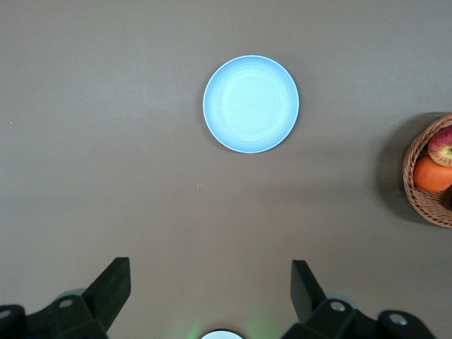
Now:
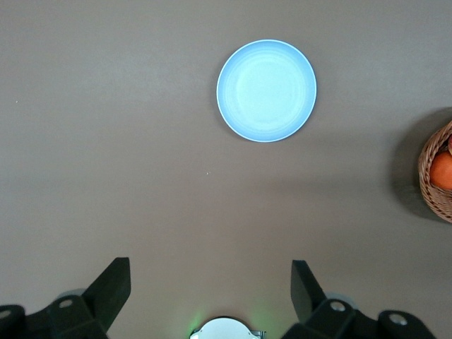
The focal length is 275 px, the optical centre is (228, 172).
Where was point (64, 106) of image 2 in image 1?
[57, 126]
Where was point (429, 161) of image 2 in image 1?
[412, 165]
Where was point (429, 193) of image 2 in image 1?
[414, 197]
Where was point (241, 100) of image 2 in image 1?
[228, 114]
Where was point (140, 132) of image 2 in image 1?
[131, 148]
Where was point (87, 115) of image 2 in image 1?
[80, 133]
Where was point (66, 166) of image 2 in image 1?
[60, 183]
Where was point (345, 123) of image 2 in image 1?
[329, 132]
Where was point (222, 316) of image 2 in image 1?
[219, 328]
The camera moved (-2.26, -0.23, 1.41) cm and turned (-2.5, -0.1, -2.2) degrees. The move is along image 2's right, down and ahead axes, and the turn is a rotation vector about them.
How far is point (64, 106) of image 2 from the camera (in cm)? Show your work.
Match in image 1: (57, 126)
Lens distortion: small
Without the rotation = (57, 126) rotated by (2.5, 0.1, 2.2) degrees = (58, 107)
Parallax in x = 58 − 64 = -6 px, too small to triangulate
Estimated depth ≈ 60.5 cm
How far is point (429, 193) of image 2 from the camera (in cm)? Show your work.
Match in image 1: (414, 197)
Lens distortion: small
Without the rotation = (414, 197) rotated by (2.5, 0.1, 2.2) degrees = (413, 192)
Parallax in x = 413 − 429 = -16 px
Pixels from centre = 413 − 228 = 185 px
Depth = (focal length × move right − pixels from centre × move ahead) ÷ parallax = (275 × (-2.26) − 185 × 1.41) ÷ (-16) = (-621.5 − 260.85) ÷ (-16) = -882.35 ÷ (-16) = 55.1 cm
